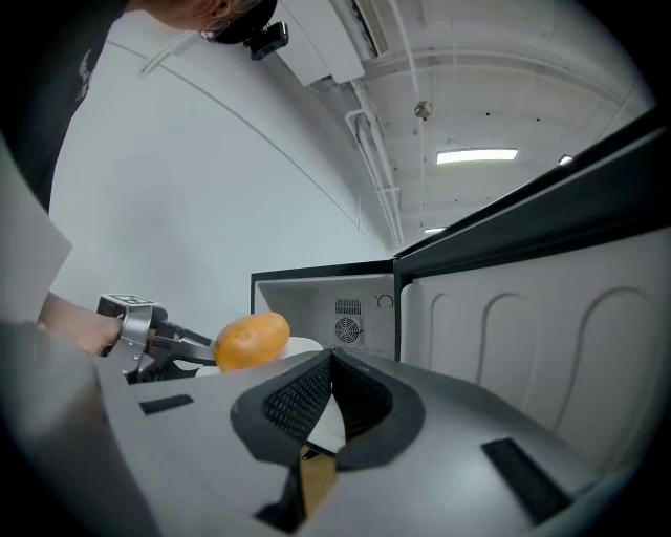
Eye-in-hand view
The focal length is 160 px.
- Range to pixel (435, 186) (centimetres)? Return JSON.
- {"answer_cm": 274.7}
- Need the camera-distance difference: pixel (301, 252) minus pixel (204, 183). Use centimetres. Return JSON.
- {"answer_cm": 57.5}
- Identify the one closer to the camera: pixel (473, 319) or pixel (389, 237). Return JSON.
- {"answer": "pixel (473, 319)"}
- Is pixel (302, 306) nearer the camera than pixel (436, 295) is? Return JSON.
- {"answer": false}
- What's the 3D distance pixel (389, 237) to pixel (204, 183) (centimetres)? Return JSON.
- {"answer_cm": 406.6}
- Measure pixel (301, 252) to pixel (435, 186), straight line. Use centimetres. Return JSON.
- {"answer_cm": 327.2}
